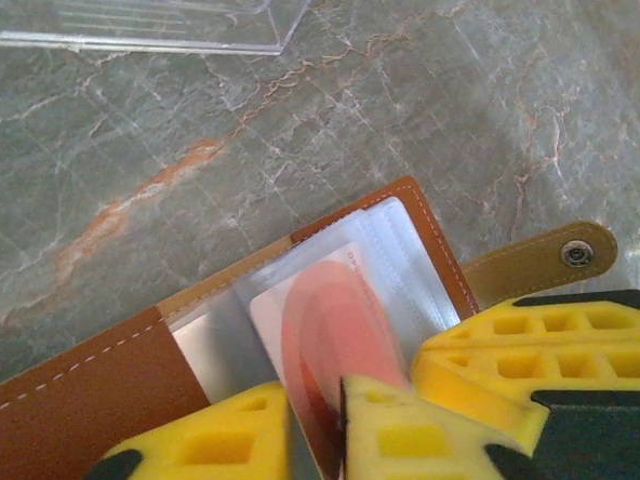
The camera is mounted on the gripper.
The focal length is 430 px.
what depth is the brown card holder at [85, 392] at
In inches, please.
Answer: About 3.3 in.
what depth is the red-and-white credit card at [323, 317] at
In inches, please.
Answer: About 4.1 in.
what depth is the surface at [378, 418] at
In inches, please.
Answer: About 2.8 in.
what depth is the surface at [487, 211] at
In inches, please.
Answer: About 7.4 in.
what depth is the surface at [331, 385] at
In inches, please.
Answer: About 3.8 in.
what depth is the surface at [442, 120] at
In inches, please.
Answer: About 7.3 in.
